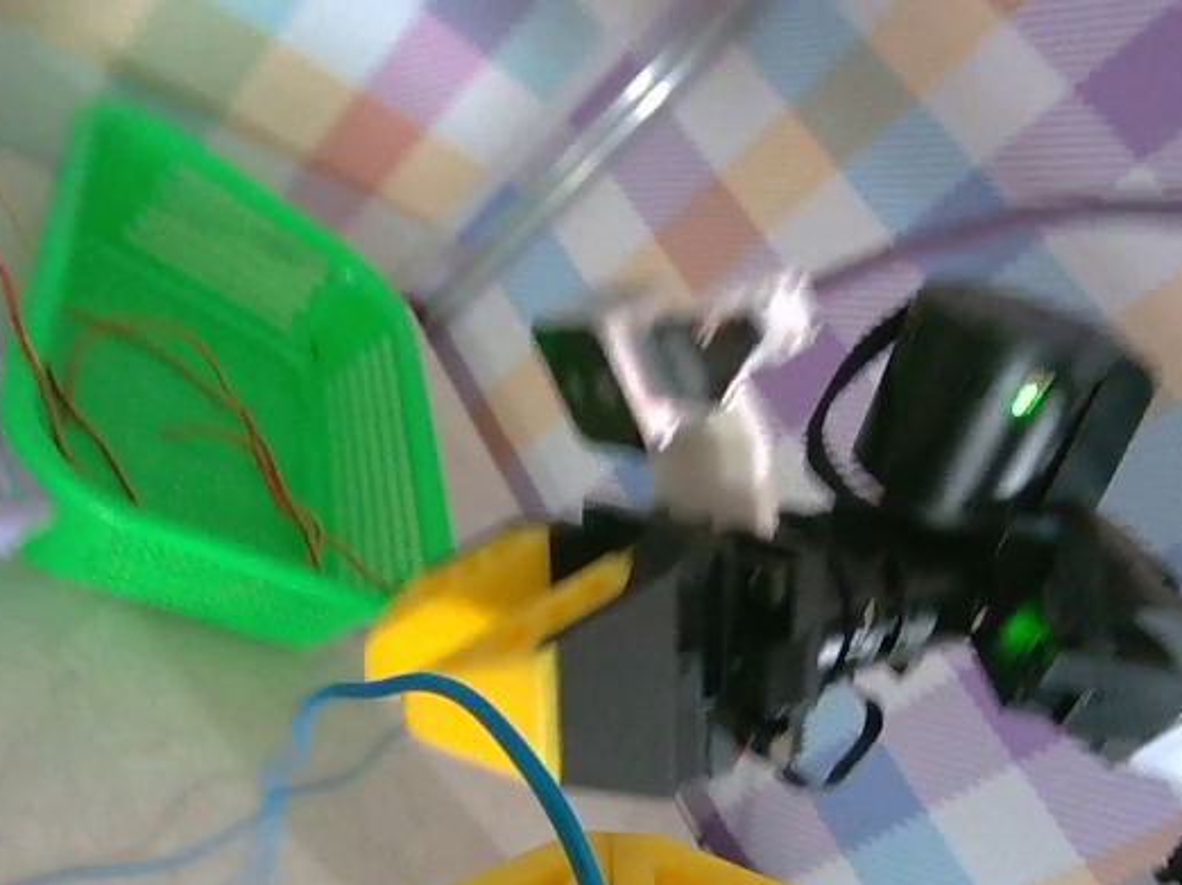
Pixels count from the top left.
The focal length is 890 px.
The green basket at column 211, row 578 is approximately 10.4 inches in width.
The green basket at column 211, row 578 has a depth from the camera of 18.0 inches.
